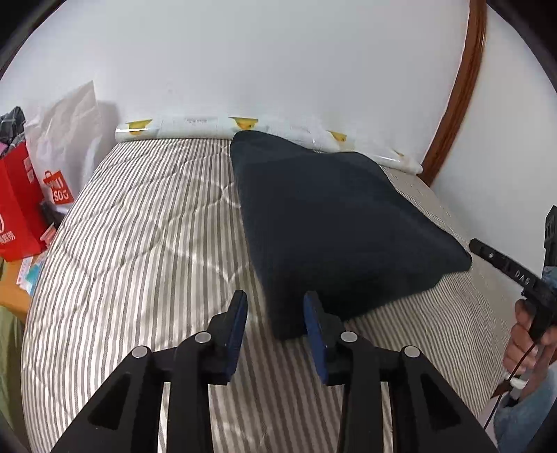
Find the distance between the white wall @ (279, 63) and the camera. No need to be exact.
36 cm
please estimate depth for the grey-and-white striped quilted bed @ (139, 244)
No need to be exact.
20 cm
Tell me how far into the scene pixel (251, 277) sits, measured from the camera. No need to be exact.
21 cm
Given pixel (116, 125) and pixel (440, 139), return the one farther from the camera.
pixel (440, 139)
Now find how far the grey-and-white striped quilted bed @ (139, 244) is from the white wall @ (279, 63). No need to be exact.
47 cm
